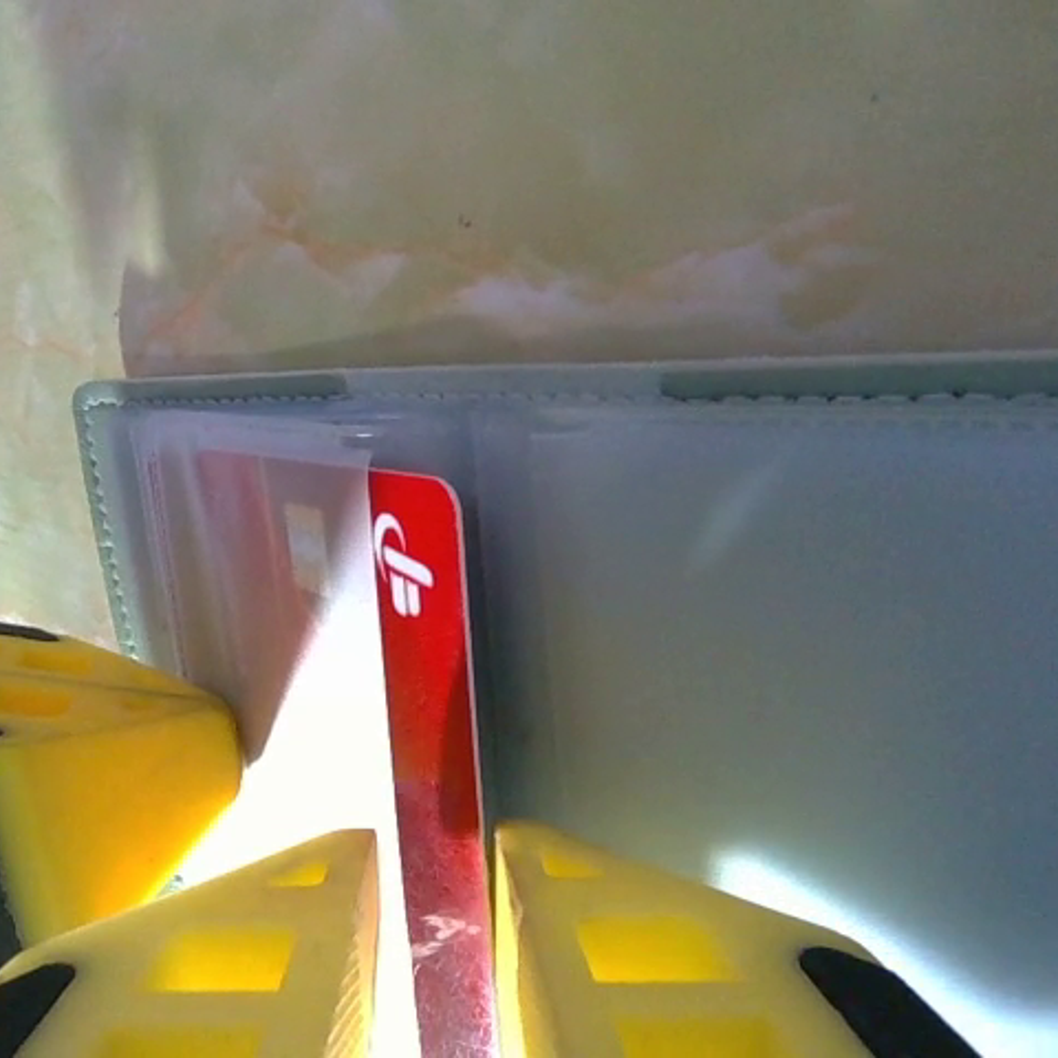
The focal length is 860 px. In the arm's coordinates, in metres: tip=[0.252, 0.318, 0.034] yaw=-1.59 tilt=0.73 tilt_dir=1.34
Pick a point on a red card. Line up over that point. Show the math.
Red card: pixel (424, 662)
Going straight down, the gripper lands at: (523, 795)
Offset right in the picture ≈ -0.010 m
Offset up in the picture ≈ 0.017 m
Picture right, in the arm's axes = (cos(yaw), sin(yaw)) = (cos(-1.59), sin(-1.59)) = (-0.019, -1.000)
Picture up, in the arm's axes = (-sin(yaw), cos(yaw)) = (1.000, -0.019)
Move = offset right × picture right + offset up × picture up = -0.010 × (-0.019, -1.000) + 0.017 × (1.000, -0.019) = (0.017, 0.010) m
Goal = tip + move = (0.252, 0.318) + (0.017, 0.010) = (0.269, 0.328) m
Length of the move = √(0.017² + 0.010²) = 0.01972 m
Lined up before moving (within 0.02 m)? 0.01972 < 0.02, so yes
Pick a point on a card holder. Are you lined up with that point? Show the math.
Card holder: pixel (765, 640)
Going straight down, the gripper lands at: (523, 795)
Offset right in the picture ≈ 0.026 m
Offset up in the picture ≈ 0.028 m
Picture right, in the arm's axes = (cos(yaw), sin(yaw)) = (cos(-1.59), sin(-1.59)) = (-0.019, -1.000)
Picture up, in the arm's axes = (-sin(yaw), cos(yaw)) = (1.000, -0.019)
Move = offset right × picture right + offset up × picture up = 0.026 × (-0.019, -1.000) + 0.028 × (1.000, -0.019) = (0.028, -0.027) m
Goal = tip + move = (0.252, 0.318) + (0.028, -0.027) = (0.280, 0.291) m
Length of the move = √(0.028² + (-0.027)²) = 0.039 m
Lined up (within 0.02 m)? 0.039 ≥ 0.02, so no
